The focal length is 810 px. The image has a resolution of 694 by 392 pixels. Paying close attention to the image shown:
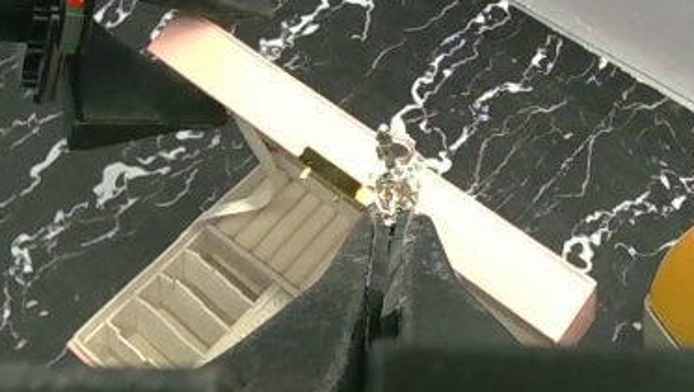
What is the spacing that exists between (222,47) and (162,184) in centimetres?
27.2

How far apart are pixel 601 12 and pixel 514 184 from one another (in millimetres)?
182

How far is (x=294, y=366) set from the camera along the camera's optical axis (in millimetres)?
79

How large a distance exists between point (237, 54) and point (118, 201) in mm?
286

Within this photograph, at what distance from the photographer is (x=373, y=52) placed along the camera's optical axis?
0.69 m

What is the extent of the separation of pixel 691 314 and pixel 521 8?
0.37m

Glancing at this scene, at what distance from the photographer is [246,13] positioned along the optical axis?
1.224 feet

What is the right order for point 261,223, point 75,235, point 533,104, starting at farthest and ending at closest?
point 533,104 → point 75,235 → point 261,223

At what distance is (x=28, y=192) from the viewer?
625mm

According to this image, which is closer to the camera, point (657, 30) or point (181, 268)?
point (181, 268)

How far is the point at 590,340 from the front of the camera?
54.8 centimetres

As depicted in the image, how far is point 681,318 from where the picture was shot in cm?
43.0

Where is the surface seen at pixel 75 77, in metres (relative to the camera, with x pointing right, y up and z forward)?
(-0.134, 0.060, 0.416)

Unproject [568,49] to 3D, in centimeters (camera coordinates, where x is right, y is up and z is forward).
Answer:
(19.3, 12.8, 68.0)

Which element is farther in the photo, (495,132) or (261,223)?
(495,132)

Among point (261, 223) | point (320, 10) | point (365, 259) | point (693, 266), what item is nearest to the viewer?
point (365, 259)

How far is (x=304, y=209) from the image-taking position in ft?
1.59

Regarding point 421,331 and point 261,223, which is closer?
point 421,331

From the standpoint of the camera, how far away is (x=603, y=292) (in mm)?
566

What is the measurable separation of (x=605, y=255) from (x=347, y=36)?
0.29 metres

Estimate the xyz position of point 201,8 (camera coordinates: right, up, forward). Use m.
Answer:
(-0.064, 0.085, 0.366)

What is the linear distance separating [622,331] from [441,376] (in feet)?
1.82

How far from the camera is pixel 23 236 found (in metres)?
0.61
